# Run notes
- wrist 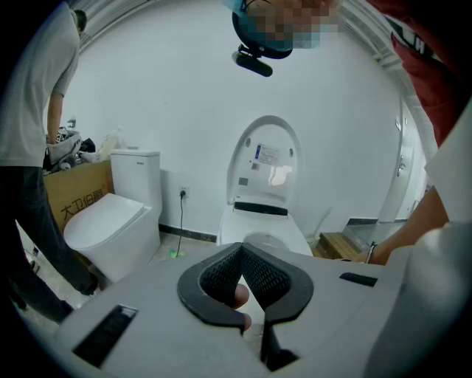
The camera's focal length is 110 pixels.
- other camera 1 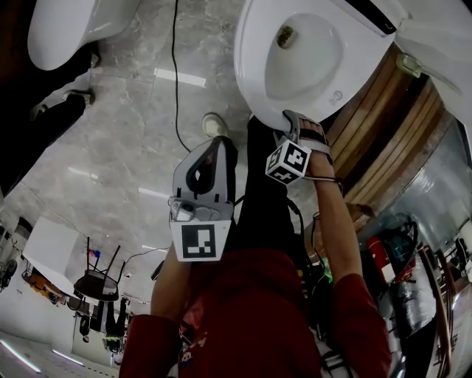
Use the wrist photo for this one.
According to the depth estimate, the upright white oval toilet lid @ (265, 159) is 60 cm from the camera.
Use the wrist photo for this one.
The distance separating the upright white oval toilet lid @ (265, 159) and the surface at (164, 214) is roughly 88 cm.
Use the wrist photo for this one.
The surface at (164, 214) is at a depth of 82 cm.
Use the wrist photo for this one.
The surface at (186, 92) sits 53 cm from the camera.
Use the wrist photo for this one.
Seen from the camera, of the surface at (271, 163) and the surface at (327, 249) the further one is the surface at (327, 249).
